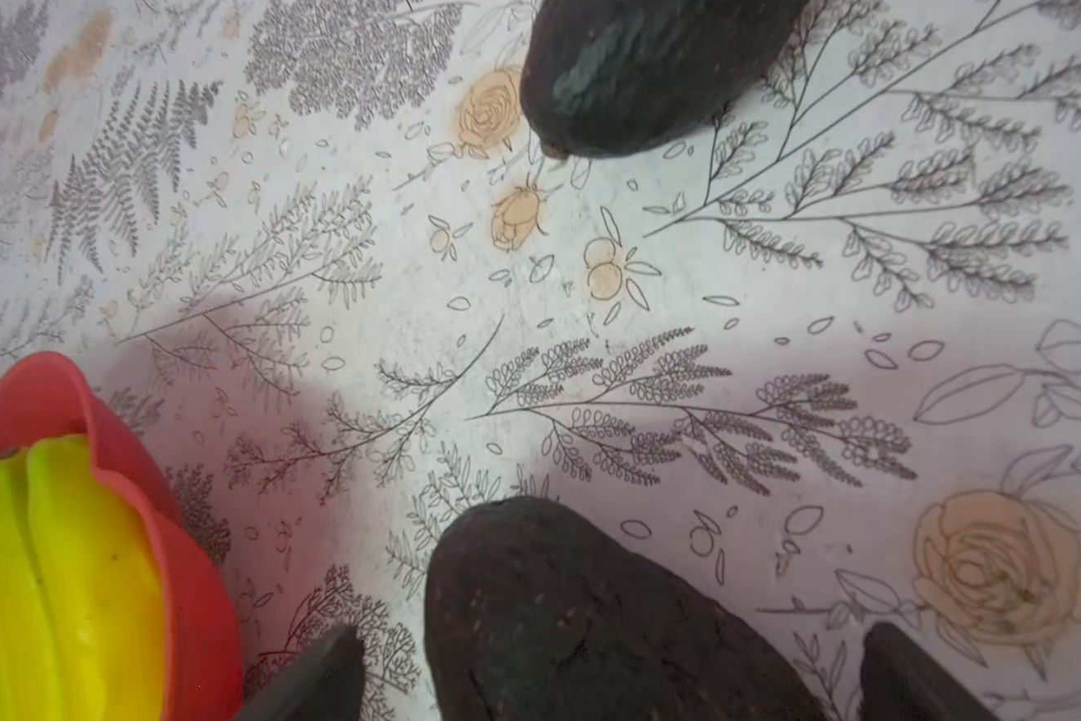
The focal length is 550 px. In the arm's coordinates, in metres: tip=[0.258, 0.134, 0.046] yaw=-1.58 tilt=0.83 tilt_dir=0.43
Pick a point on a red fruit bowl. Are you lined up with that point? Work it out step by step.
Red fruit bowl: pixel (43, 403)
Spot straight below the gripper: (616, 662)
Gap right in the image ≈ -0.209 m
Gap up in the image ≈ 0.054 m
Image right, in the arm's axes = (cos(yaw), sin(yaw)) = (cos(-1.58), sin(-1.58)) = (-0.009, -1.000)
Image up, in the arm's axes = (-sin(yaw), cos(yaw)) = (1.000, -0.009)
Move = gap right · image right + gap up · image up = -0.209 · (-0.009, -1.000) + 0.054 · (1.000, -0.009) = (0.056, 0.209) m
New position = tip + move = (0.258, 0.134) + (0.056, 0.209) = (0.314, 0.343) m
Distance to move = √(0.056² + 0.209²) = 0.216 m
Lined up (within 0.02 m)? 0.216 ≥ 0.02, so no
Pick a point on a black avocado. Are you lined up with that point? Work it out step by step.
Black avocado: pixel (674, 2)
Spot straight below the gripper: (616, 662)
Gap right in the image ≈ 0.017 m
Gap up in the image ≈ 0.113 m
Image right, in the arm's axes = (cos(yaw), sin(yaw)) = (cos(-1.58), sin(-1.58)) = (-0.009, -1.000)
Image up, in the arm's axes = (-sin(yaw), cos(yaw)) = (1.000, -0.009)
Move = gap right · image right + gap up · image up = 0.017 · (-0.009, -1.000) + 0.113 · (1.000, -0.009) = (0.113, -0.018) m
New position = tip + move = (0.258, 0.134) + (0.113, -0.018) = (0.371, 0.116) m
Distance to move = √(0.113² + (-0.018)²) = 0.114 m
Lined up (within 0.02 m)? 0.114 ≥ 0.02, so no
